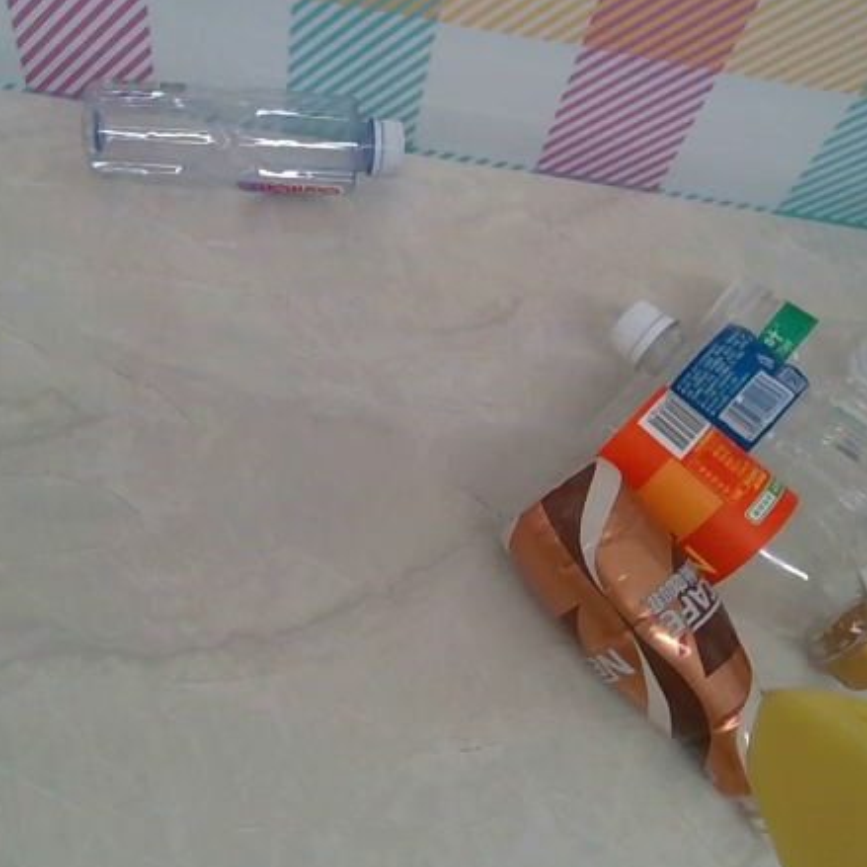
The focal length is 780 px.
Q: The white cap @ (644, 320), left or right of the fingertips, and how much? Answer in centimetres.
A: right: 14.7 cm
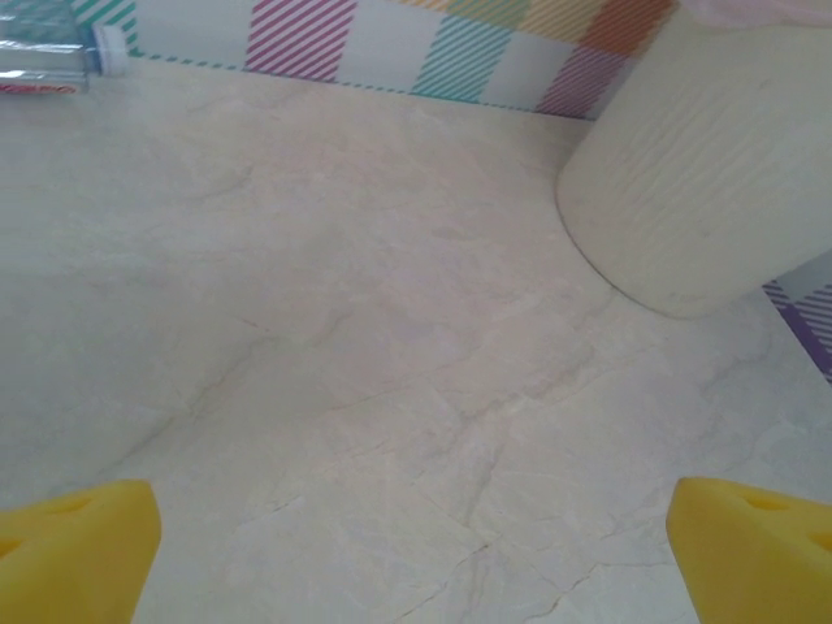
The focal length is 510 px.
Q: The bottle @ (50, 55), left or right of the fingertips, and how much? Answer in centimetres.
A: left: 24.0 cm
